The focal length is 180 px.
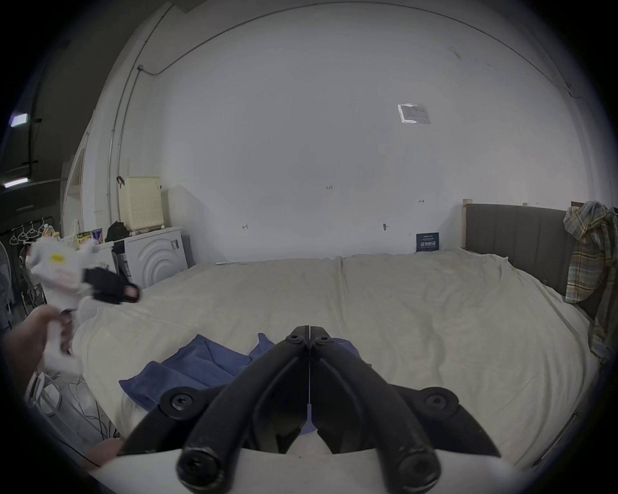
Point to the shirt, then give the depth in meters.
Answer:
(193, 366), 0.312 meters

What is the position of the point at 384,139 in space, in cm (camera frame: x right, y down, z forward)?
(49.7, -70.4, 99.8)

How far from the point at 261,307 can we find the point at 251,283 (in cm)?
25.0

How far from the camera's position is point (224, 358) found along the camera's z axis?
1.146ft

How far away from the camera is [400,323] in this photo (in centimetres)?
42.4

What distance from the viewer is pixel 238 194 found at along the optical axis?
126.8cm

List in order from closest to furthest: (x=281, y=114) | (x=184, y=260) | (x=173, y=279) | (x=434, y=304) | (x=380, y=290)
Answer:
(x=434, y=304)
(x=380, y=290)
(x=173, y=279)
(x=281, y=114)
(x=184, y=260)

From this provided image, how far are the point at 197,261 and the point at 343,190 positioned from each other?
4.588 ft

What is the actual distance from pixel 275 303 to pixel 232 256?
918 mm

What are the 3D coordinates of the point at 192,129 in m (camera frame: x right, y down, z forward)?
(-1.072, -1.085, 1.228)

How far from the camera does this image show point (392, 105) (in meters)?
0.923

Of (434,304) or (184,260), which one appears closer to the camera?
(434,304)

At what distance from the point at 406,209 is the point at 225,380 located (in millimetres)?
1237

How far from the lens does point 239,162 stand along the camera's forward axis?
3.985ft

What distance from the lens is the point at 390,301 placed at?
1.761 ft

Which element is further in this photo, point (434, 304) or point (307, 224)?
point (307, 224)

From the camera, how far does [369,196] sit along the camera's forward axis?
110.1 cm

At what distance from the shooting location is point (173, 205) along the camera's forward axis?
1430 millimetres
